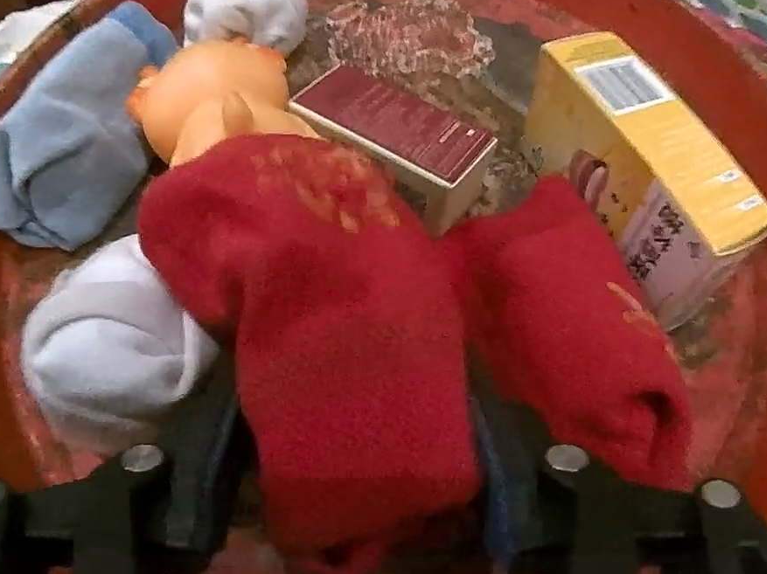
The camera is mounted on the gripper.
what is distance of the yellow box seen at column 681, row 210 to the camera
0.118 metres
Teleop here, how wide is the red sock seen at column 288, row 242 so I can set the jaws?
0.044 metres
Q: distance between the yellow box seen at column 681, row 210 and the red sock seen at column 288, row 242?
0.097 metres
